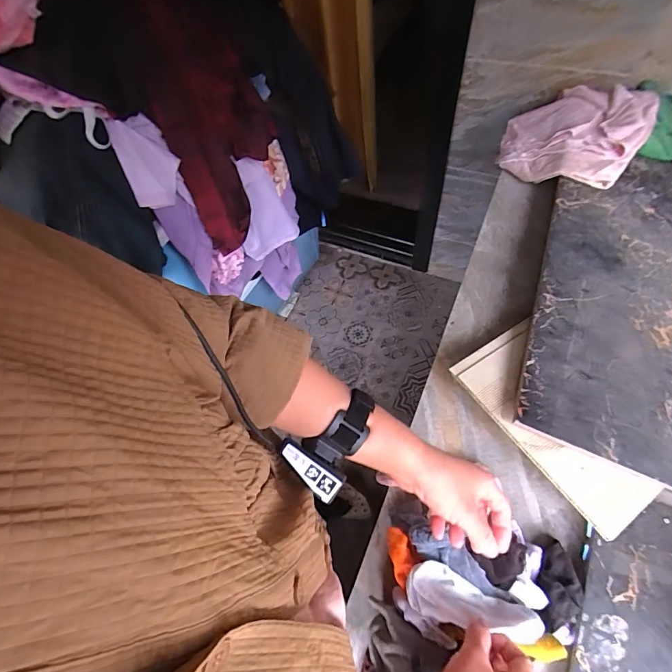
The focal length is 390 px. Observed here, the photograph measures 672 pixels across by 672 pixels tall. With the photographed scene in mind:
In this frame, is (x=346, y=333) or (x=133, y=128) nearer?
(x=133, y=128)

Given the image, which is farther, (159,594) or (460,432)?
(460,432)

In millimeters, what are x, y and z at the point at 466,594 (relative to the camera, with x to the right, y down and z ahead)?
(142, 284, 452)

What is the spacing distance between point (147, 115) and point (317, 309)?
97.7 cm

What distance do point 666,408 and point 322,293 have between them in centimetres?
118.7

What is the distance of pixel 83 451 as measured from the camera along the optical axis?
15.0cm

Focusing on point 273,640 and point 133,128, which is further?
point 133,128

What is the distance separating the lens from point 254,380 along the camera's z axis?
33.7cm

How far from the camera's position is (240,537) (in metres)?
0.217

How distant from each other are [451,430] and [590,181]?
0.534m

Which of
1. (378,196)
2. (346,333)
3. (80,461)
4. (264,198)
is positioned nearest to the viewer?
(80,461)

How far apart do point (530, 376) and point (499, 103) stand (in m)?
0.751

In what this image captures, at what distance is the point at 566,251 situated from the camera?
2.154ft

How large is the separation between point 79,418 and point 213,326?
6.71 inches

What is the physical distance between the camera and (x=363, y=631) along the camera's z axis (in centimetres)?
50.5

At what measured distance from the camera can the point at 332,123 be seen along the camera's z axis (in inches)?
37.75

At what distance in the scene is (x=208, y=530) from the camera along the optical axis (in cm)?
19.1

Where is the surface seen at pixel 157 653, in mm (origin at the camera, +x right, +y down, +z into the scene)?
(-70, 123, 152)

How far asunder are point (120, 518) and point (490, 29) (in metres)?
1.087

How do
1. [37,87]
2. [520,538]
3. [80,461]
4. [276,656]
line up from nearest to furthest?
1. [80,461]
2. [276,656]
3. [520,538]
4. [37,87]

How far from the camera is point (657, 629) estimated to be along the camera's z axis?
0.456 meters

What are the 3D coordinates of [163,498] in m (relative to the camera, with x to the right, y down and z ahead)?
(-0.077, 0.072, 0.171)

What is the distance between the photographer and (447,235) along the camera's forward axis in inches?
54.89
